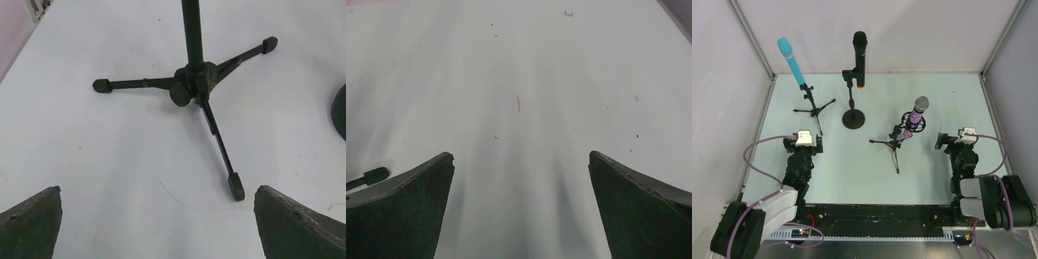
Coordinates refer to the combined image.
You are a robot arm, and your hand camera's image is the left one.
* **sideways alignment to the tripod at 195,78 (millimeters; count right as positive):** 33
